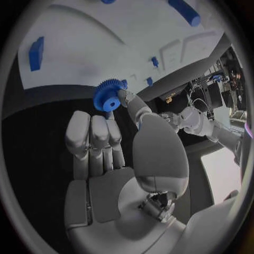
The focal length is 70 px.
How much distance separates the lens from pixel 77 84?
126mm

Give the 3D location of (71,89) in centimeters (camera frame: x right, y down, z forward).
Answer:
(-12.9, -7.1, 13.2)

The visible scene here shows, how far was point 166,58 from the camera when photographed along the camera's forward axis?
13.1 centimetres

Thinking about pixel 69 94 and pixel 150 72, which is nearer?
pixel 69 94

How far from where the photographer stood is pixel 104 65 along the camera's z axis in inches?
4.51

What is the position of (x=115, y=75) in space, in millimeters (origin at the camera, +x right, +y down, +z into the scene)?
(-24, -100, 156)

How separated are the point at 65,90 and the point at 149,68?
228 millimetres

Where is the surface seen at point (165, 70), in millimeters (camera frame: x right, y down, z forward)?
(141, -156, 192)

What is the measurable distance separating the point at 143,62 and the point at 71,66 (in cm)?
15.3

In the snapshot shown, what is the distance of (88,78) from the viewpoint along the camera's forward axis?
0.129 m

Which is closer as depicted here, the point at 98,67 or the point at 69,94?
the point at 98,67

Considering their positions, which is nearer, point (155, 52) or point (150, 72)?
point (155, 52)

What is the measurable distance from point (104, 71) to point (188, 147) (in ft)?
9.742

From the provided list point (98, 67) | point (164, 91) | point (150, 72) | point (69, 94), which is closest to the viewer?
point (98, 67)

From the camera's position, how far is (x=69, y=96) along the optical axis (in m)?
0.153

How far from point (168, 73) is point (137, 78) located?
0.486 ft

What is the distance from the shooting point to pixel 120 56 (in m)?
0.108

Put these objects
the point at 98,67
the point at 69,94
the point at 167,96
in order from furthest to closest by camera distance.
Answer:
the point at 167,96 > the point at 69,94 > the point at 98,67

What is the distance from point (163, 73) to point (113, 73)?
194 millimetres

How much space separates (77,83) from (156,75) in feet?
0.838

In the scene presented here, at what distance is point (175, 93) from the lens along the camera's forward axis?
4.307 feet

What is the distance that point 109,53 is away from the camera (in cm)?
9.3

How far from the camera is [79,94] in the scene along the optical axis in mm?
168
